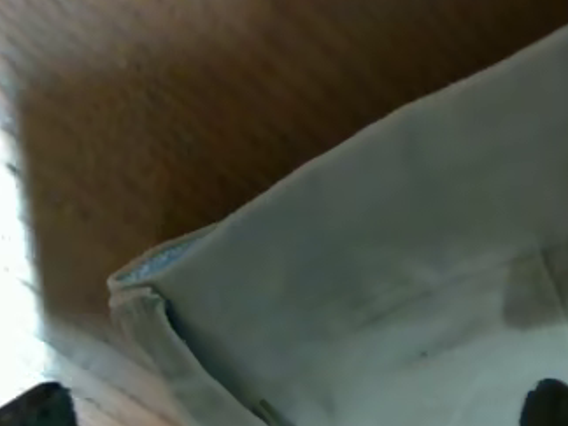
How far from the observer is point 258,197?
0.380 ft

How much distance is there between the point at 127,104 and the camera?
0.356ft

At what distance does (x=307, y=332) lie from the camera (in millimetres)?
135

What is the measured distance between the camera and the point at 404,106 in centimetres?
11.8

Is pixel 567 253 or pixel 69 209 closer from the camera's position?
pixel 69 209

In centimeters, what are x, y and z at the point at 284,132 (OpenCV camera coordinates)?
(0.0, -1.6, 11.6)

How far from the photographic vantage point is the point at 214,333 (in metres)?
0.128

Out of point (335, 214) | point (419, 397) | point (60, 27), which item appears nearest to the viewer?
point (60, 27)

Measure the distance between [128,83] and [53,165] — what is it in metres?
0.021

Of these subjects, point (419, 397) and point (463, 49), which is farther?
point (419, 397)

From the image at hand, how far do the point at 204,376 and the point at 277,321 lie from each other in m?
0.021

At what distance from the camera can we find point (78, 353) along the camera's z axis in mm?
122

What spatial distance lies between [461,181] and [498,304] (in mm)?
36

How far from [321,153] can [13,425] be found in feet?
0.240

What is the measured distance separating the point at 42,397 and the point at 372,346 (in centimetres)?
8.0

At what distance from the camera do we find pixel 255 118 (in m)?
0.114

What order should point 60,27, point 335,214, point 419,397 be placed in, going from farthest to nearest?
point 419,397 > point 335,214 > point 60,27

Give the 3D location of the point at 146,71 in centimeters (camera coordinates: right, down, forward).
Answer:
(-2.6, -2.7, 10.7)

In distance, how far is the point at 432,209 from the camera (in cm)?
12.9

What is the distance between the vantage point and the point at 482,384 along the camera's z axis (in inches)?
5.92

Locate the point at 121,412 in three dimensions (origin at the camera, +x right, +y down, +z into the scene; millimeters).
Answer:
(-36, 45, 128)

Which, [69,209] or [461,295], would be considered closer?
[69,209]
